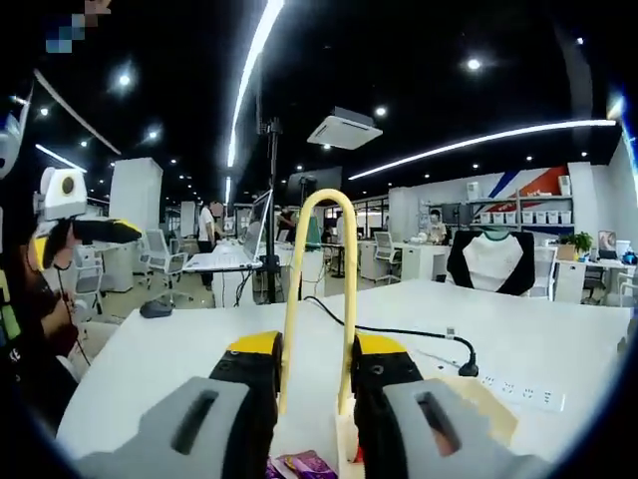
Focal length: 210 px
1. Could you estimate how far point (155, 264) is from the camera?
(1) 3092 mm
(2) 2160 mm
(2)
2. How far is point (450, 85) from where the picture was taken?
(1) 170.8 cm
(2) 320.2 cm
(1)
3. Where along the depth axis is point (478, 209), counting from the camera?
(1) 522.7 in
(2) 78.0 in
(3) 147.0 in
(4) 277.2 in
(3)
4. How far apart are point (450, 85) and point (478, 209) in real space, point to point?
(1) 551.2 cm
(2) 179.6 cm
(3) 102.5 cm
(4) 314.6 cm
(4)
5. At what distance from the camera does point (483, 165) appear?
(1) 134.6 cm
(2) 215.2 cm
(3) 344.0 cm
(3)
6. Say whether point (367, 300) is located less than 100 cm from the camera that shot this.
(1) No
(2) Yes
(2)
